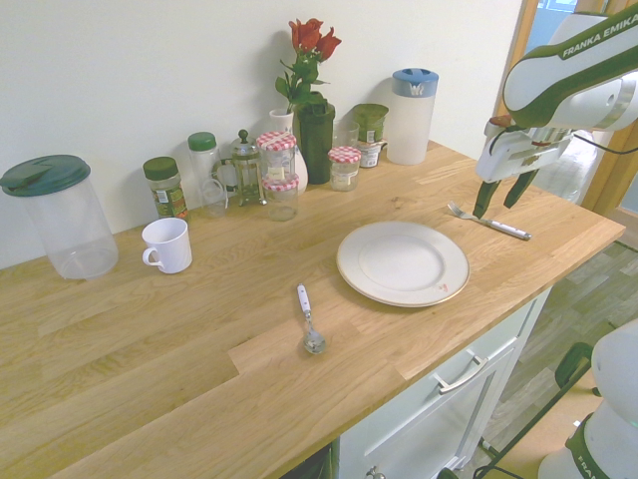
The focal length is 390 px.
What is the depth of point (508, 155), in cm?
64.7
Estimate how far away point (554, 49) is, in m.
0.470
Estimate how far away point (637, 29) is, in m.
0.379
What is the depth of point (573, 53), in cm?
44.1
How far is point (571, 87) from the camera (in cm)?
44.8
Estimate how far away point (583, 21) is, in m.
0.530
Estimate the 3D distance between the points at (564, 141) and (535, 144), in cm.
9.6
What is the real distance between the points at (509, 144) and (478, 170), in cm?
6.4
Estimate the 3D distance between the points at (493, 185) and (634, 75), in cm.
24.8
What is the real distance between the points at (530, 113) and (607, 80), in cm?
9.1
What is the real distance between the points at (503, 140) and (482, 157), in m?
0.041
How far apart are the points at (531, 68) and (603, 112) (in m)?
0.110
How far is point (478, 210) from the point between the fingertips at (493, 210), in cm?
5.1
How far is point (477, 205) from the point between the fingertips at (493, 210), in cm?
5.5
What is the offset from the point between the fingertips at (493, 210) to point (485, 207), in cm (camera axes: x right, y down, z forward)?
-3.6, -0.2, -4.7
